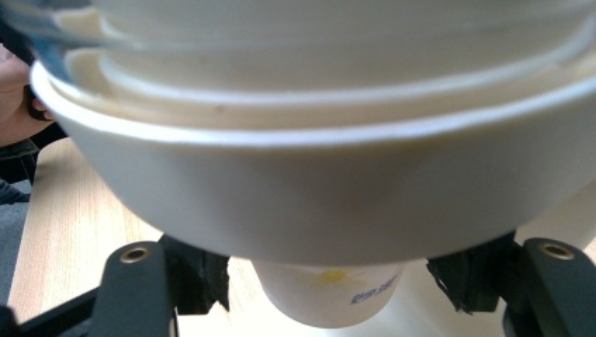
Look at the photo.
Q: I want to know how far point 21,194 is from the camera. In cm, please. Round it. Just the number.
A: 33
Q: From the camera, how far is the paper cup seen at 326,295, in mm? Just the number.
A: 83
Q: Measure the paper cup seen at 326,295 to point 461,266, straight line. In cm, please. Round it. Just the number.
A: 4
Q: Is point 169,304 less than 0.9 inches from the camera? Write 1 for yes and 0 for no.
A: 0
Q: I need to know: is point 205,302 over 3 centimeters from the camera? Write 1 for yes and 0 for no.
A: 1
